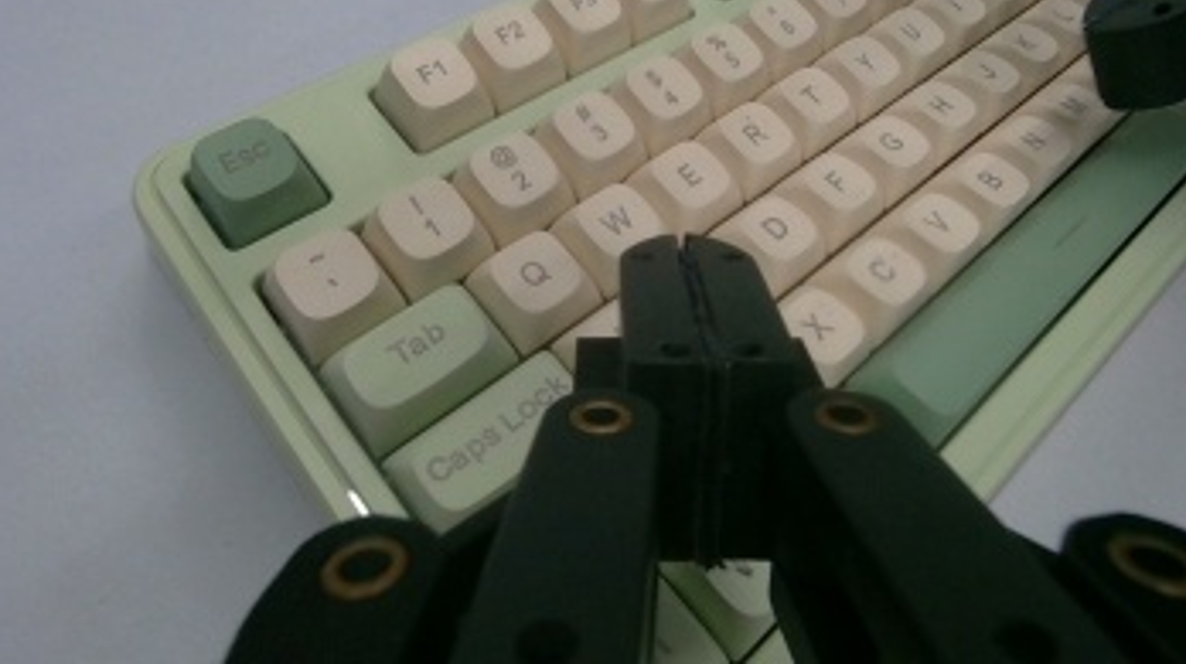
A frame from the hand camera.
Q1. To wedge a folded napkin into the gap between the green space bar and the green Esc key seen at 253,182, which side of the green space bar should it go against, from the camera's view: right or left?
A1. left

Q2. In pixel coordinates, is x of the green Esc key seen at 253,182 minus x of the green space bar positive or negative?
A2. negative

